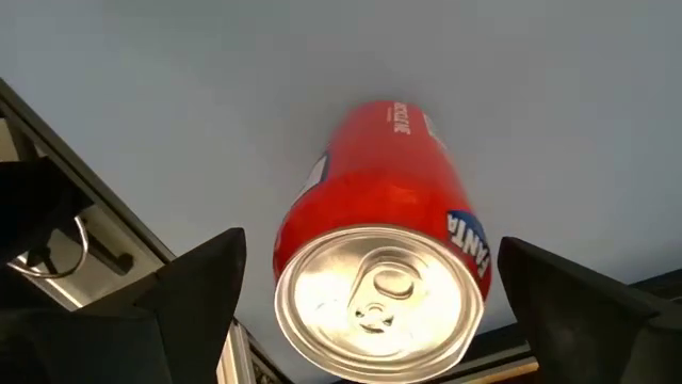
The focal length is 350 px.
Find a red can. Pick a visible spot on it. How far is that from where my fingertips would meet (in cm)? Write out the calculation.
Where the fingertips would meet: pixel (376, 253), depth ≈ 10.9 cm
Red can: pixel (382, 259), depth ≈ 9.3 cm
Ahead = object depth - fingertip depth = 9.3 - 10.9 = -1.6 cm
Right of the fingertips ≈ 0.0 cm
Down from the fingertips ≈ -0.1 cm
Total distance = √(ahead² + right² + down²) = √((-1.6)² + 0.0² + (-0.1)²) = 1.6 cm
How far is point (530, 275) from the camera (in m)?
0.091
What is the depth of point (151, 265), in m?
0.268
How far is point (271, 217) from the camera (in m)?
0.241
